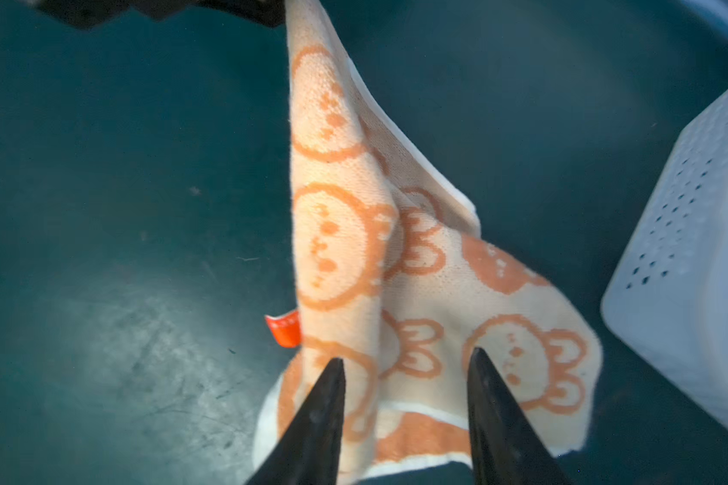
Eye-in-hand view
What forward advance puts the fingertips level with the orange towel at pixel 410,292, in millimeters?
about 53 millimeters

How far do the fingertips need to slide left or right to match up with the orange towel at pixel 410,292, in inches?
0.4 inches right

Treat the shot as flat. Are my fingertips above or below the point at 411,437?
above

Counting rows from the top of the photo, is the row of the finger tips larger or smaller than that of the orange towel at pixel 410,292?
larger

